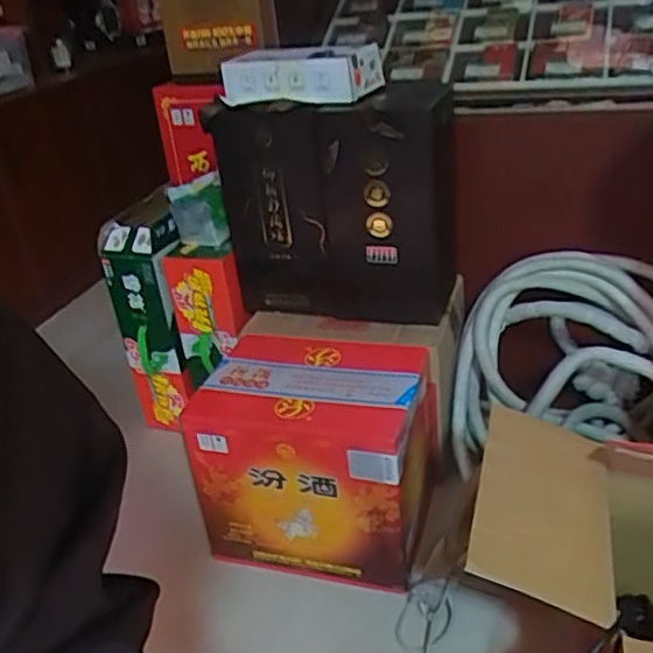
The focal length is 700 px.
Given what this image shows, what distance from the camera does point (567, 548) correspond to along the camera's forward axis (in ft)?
2.26

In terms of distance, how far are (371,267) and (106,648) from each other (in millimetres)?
911

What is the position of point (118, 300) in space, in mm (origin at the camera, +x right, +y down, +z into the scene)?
(-379, -48, 1277)

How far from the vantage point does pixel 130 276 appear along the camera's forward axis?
1.24 meters

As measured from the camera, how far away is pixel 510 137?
1.09m

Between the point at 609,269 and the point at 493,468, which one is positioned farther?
the point at 609,269

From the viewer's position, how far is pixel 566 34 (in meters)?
1.03

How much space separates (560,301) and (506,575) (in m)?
0.59

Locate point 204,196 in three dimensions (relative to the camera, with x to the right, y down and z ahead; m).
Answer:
(-0.209, -0.223, 1.203)

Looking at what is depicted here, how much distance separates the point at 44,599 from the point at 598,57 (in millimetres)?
1084

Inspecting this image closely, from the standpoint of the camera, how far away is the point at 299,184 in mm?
1085

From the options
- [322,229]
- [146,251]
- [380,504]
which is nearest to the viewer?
[380,504]

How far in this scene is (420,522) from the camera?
1163 mm

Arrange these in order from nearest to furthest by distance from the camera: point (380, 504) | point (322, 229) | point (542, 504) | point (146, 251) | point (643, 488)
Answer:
1. point (542, 504)
2. point (643, 488)
3. point (380, 504)
4. point (322, 229)
5. point (146, 251)

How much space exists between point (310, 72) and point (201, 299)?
0.42 meters

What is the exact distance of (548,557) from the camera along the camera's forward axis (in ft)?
2.21

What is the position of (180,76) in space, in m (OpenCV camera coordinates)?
(-0.265, -0.453, 1.268)

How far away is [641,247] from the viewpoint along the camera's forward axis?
3.541 feet

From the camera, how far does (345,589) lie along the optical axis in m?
1.07

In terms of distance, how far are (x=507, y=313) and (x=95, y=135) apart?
1357 millimetres

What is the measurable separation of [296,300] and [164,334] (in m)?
0.26

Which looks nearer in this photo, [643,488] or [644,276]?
[643,488]

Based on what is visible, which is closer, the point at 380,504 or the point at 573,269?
the point at 380,504
